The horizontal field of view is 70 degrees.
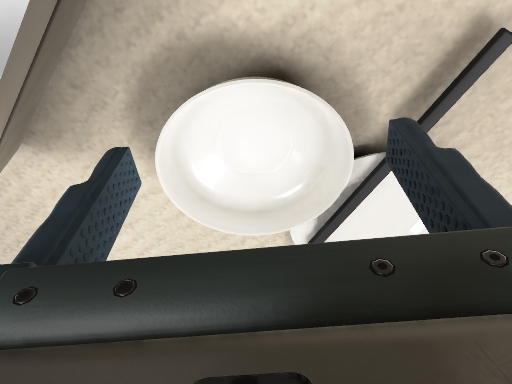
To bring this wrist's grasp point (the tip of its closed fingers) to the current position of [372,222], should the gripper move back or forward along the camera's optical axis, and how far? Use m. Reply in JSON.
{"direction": "forward", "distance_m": 0.243}

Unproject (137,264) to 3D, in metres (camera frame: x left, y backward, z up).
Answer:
(0.025, -0.079, -0.015)

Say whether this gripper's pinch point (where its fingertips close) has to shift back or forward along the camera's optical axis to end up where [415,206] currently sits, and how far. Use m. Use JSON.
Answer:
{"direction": "back", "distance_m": 0.032}

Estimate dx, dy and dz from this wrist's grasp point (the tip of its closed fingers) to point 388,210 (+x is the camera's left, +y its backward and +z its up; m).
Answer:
(-0.140, -0.231, -0.037)

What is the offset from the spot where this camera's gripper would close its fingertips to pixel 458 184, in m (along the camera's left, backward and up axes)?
(-0.059, 0.053, -0.015)

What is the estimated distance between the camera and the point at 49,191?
37.0 centimetres

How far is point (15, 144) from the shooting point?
28.8 centimetres

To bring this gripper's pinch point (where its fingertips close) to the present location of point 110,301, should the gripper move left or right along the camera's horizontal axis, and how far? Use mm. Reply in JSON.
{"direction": "left", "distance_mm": 29}

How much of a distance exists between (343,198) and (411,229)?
98mm

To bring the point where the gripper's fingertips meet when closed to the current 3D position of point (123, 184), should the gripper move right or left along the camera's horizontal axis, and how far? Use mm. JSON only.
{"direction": "left", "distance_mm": 55}

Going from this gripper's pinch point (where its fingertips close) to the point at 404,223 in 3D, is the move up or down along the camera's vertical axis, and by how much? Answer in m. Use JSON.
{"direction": "down", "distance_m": 0.052}

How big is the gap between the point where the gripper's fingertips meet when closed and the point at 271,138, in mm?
166

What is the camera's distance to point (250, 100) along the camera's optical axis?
295 mm

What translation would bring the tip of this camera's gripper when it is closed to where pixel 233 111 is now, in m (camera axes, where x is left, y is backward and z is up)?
(0.020, -0.141, 0.049)

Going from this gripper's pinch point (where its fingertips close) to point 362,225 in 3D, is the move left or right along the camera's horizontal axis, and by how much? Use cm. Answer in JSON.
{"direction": "right", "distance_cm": 11.7}

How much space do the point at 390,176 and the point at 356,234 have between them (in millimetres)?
89

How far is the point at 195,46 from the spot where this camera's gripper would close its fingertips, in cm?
15.3

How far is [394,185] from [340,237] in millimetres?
89

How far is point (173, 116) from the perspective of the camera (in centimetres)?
26.4

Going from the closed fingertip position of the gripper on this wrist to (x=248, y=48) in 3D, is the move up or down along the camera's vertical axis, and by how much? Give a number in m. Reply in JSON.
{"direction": "up", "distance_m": 0.091}
